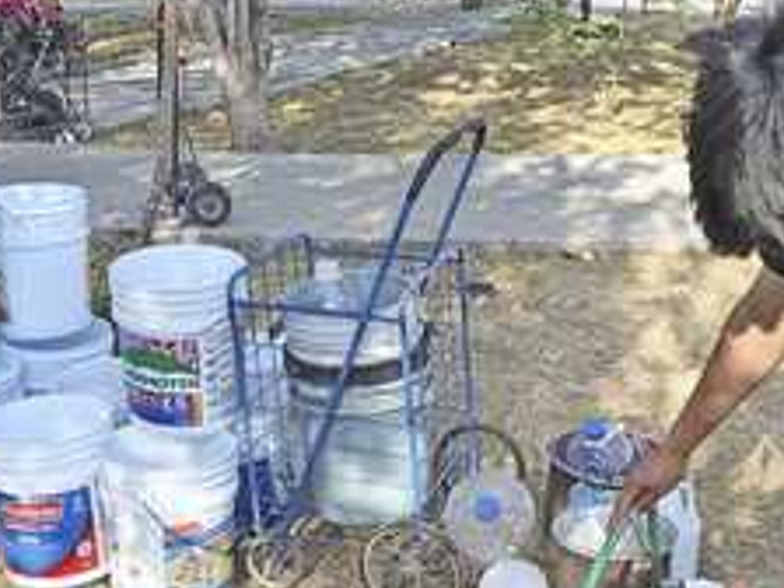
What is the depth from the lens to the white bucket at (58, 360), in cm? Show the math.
Edge pixels: (6, 362), (113, 336)
Physical size across the line of sight ~ 36.4 cm
Size in pixels = sqrt((113 - 6)**2 + (362 - 336)**2) = 110 px
Focal length ~ 1230 px
Depth = focal length * physical size / size in pixels = 1230 * 36.4 / 110 = 407.0 cm
